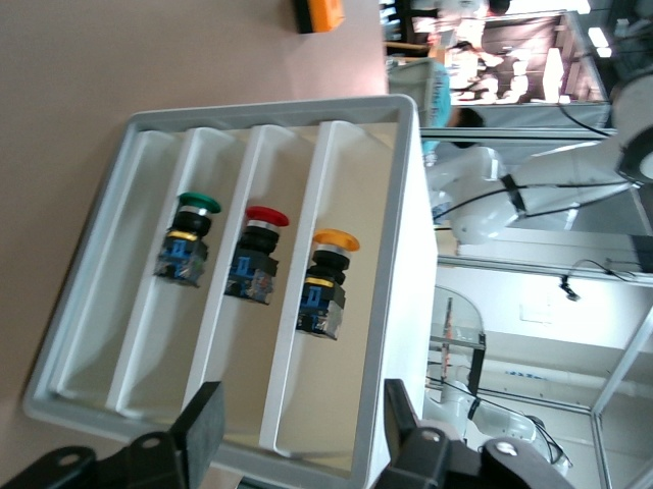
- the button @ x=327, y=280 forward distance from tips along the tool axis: 12 centimeters
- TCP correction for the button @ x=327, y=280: right 1 centimeter; up 3 centimeters
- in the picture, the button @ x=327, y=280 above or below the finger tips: above
